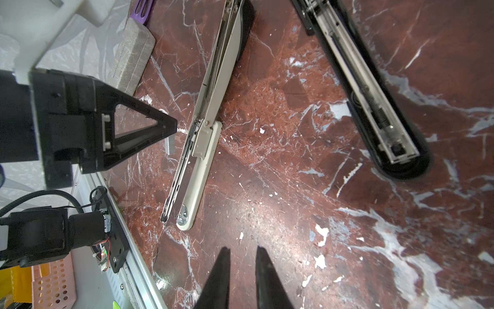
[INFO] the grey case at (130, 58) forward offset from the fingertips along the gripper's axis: 32 centimeters
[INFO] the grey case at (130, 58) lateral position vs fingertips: 21 centimeters left
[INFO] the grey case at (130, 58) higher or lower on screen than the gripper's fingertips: higher
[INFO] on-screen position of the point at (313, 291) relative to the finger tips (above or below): below
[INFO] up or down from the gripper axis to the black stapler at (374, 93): up
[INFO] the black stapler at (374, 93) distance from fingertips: 13 centimeters
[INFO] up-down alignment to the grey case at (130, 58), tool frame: 9 centimeters up
